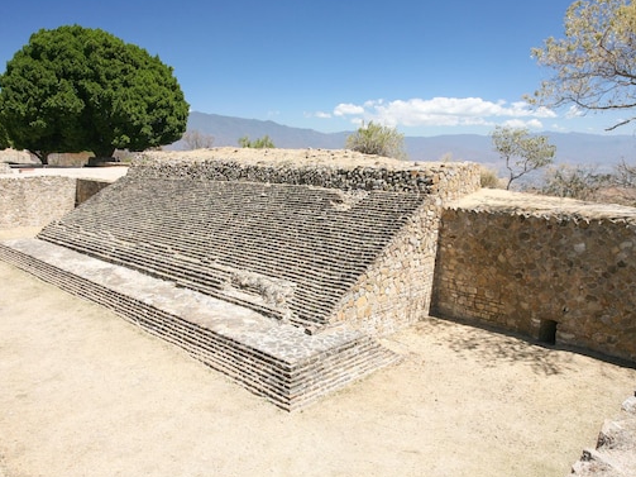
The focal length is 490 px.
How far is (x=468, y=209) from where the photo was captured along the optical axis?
1056cm

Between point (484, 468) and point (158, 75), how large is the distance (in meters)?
28.1

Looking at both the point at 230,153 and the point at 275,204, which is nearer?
the point at 275,204

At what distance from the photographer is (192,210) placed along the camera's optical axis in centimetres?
1386

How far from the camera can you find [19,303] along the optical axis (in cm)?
1087

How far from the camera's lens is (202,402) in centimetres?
704

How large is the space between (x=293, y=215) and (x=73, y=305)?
5237 millimetres

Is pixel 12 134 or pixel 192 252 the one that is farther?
pixel 12 134

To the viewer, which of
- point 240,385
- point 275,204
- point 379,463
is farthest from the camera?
point 275,204

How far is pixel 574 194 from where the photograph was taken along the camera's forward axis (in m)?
19.2

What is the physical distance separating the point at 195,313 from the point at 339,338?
2.85 metres

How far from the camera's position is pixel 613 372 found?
27.8 feet

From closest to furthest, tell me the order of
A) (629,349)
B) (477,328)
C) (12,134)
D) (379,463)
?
(379,463) < (629,349) < (477,328) < (12,134)

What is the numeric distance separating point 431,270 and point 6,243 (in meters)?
12.7

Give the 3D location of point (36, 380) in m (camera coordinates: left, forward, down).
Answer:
(4.33, 7.59, 2.17)

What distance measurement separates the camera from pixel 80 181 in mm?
20723

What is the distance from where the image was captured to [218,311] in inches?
364

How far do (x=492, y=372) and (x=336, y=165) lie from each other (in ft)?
21.2

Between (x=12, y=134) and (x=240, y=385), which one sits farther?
(x=12, y=134)

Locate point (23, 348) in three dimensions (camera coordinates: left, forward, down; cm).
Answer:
(517, 867, 193)

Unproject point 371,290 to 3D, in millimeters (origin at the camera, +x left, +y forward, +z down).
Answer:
(-998, 9299, 971)

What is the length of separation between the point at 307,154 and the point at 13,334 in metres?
9.24

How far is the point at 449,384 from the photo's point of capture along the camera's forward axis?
8015 millimetres
